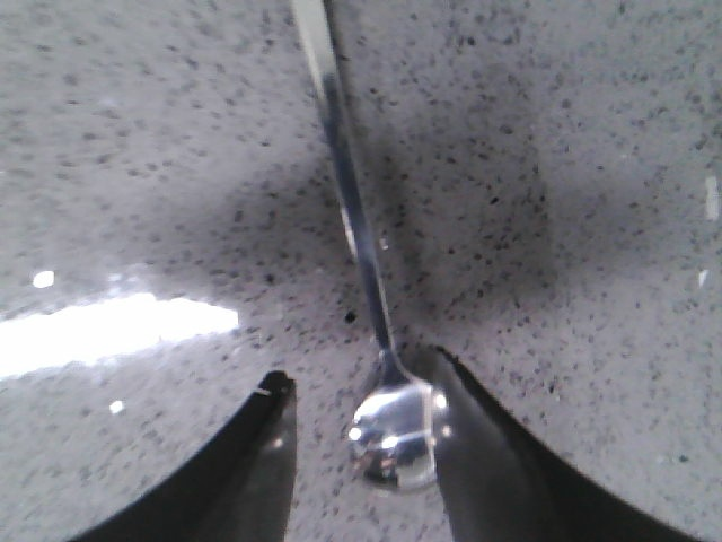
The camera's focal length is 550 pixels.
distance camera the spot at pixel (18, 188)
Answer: 15.2 cm
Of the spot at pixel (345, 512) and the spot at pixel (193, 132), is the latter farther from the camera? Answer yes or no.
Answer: No
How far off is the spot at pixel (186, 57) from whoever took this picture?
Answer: 15.1 cm
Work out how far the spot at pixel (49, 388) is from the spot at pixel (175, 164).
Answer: 7.6 cm
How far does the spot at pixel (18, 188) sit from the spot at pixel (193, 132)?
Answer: 4.9 cm
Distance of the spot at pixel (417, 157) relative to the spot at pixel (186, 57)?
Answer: 6.9 cm
